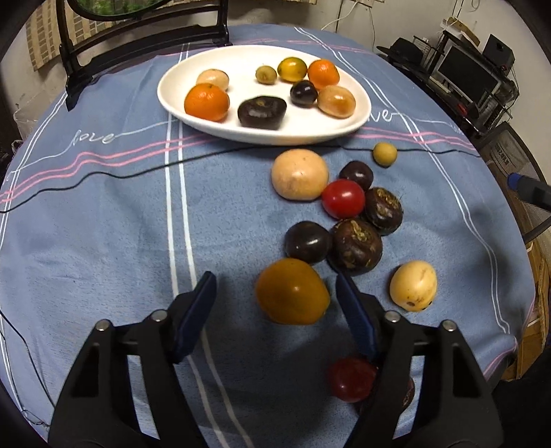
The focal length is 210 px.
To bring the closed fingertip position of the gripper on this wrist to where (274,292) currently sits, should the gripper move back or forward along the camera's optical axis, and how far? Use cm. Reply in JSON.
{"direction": "back", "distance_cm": 2.6}

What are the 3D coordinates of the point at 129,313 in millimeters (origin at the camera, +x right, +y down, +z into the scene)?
(-99, 64, 107)

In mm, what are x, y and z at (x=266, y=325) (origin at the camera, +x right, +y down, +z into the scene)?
(-6, 66, 120)

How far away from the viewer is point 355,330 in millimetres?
81

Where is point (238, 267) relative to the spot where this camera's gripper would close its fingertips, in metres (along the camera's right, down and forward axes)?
(-0.025, -0.002, 0.008)

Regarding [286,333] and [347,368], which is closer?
[347,368]

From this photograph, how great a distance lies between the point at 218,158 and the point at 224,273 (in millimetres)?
100

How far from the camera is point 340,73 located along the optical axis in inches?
9.95

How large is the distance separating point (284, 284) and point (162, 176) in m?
0.14

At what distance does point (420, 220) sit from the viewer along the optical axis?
0.17m

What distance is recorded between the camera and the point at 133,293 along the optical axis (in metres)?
0.12

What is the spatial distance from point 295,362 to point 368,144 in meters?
0.22

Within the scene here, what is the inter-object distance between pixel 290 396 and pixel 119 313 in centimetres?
12.6

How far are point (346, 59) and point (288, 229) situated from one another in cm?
41.7

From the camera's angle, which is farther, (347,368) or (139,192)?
(139,192)

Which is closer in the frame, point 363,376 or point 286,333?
point 363,376

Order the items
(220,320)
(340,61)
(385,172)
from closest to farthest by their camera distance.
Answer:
(220,320) < (385,172) < (340,61)

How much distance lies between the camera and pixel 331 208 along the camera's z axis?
15.3 cm

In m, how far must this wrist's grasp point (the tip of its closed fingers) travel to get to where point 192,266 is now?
0.06

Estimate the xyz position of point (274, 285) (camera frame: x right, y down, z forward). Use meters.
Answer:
(0.000, 0.035, 0.106)

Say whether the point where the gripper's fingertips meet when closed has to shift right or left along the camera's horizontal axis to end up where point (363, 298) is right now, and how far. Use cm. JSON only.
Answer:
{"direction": "right", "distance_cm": 4.0}

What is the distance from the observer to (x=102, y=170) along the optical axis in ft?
0.49

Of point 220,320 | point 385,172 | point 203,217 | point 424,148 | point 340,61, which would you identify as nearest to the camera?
point 220,320

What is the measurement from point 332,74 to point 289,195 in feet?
0.64

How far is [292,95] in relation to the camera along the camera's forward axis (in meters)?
0.21

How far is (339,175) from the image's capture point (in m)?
0.18

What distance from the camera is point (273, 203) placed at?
6.51 inches
